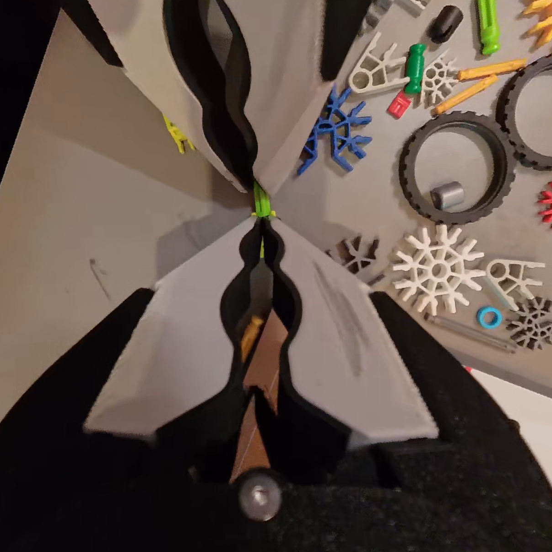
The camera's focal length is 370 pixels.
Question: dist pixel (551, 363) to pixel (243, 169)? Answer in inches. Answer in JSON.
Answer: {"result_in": 6.2}

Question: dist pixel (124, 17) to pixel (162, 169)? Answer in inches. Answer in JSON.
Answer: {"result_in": 2.7}

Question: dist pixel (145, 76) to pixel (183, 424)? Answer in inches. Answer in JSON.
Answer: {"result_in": 3.7}

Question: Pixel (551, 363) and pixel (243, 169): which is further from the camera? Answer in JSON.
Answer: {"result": "pixel (551, 363)"}

